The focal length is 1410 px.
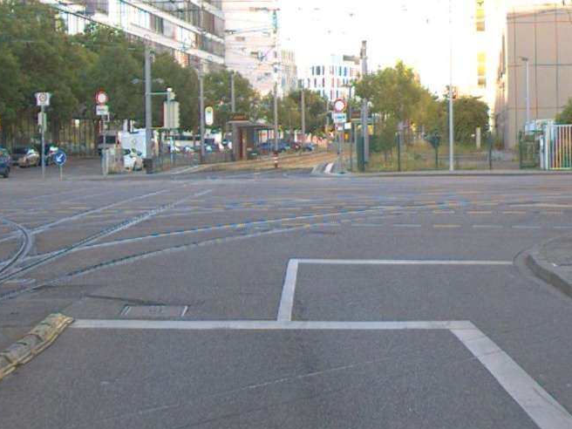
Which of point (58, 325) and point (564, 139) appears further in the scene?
point (564, 139)

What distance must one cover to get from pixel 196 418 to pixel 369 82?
204ft

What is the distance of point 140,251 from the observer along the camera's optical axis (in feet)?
65.8

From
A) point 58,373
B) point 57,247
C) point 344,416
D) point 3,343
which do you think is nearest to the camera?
point 344,416

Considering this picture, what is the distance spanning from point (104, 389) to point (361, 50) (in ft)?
221

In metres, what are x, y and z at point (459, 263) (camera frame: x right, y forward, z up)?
(2.21, 17.87, -0.60)

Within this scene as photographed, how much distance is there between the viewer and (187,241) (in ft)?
71.5

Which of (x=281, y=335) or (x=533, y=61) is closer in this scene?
(x=281, y=335)

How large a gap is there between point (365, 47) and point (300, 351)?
65.6 metres

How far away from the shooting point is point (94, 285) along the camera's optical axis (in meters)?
15.7

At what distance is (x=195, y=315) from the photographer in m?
13.2

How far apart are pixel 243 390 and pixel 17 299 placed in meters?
5.83

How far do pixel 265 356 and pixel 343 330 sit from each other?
1.54m

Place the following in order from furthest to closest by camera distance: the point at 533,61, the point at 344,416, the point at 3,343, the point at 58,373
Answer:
the point at 533,61 → the point at 3,343 → the point at 58,373 → the point at 344,416

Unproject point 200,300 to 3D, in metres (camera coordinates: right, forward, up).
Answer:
(-0.83, 14.09, -0.81)

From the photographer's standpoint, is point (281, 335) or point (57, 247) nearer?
point (281, 335)

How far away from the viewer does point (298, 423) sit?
8070 millimetres

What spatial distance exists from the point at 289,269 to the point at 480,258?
9.91 feet

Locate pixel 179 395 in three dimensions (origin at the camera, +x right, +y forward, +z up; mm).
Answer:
(-654, 8811, -1062)

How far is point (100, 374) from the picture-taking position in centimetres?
974

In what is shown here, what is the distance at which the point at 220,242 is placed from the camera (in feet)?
71.3

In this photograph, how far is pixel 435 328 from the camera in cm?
1200

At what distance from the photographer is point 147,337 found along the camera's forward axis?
1152 centimetres
